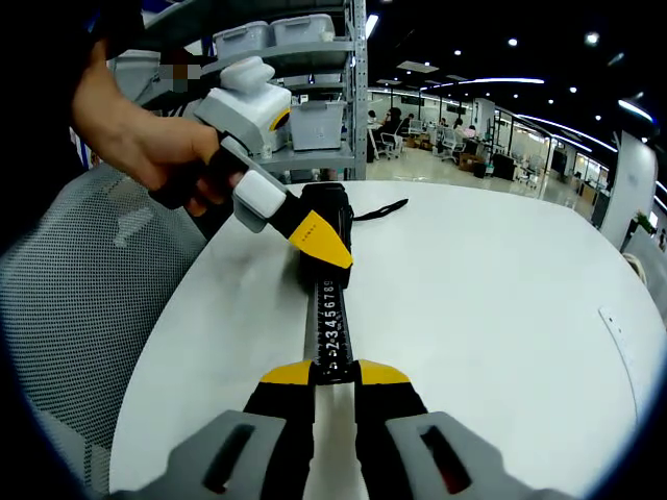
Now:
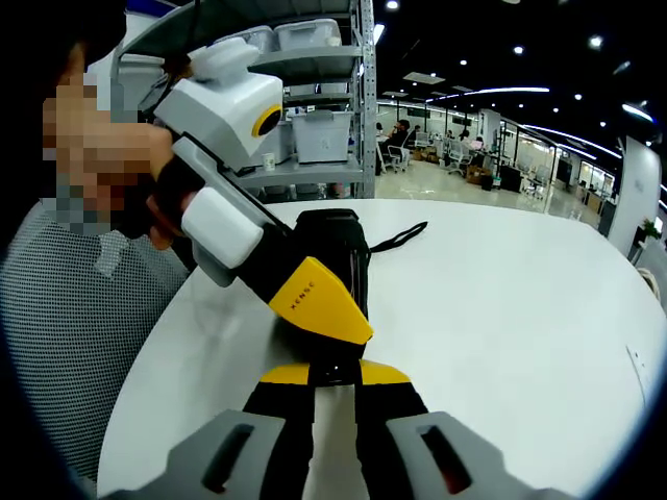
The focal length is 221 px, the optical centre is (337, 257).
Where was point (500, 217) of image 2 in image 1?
[477, 197]
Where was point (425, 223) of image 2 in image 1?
[410, 199]
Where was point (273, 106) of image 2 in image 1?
[285, 110]
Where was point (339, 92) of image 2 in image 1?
[332, 82]
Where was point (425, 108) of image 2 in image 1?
[419, 96]
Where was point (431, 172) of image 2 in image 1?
[424, 159]
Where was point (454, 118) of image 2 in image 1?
[449, 106]
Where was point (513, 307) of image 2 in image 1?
[475, 263]
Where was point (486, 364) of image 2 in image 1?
[447, 298]
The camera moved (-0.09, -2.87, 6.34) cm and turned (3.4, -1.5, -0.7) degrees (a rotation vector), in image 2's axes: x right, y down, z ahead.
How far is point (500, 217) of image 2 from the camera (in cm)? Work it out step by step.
Match in image 1: (477, 197)
Lens distortion: too large to triangulate
Depth ≈ 37.2 cm
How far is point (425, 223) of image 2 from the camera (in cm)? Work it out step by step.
Match in image 1: (410, 199)
Lens distortion: too large to triangulate
Depth ≈ 32.3 cm
